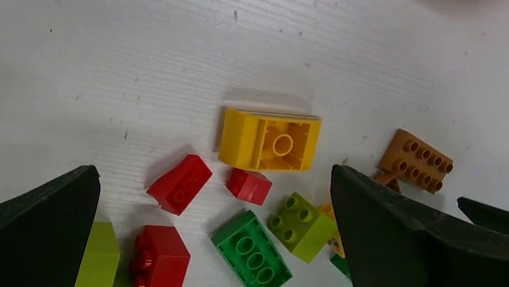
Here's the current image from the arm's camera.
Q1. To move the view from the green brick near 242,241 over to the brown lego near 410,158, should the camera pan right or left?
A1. right

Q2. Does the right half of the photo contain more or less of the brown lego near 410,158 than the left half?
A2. more

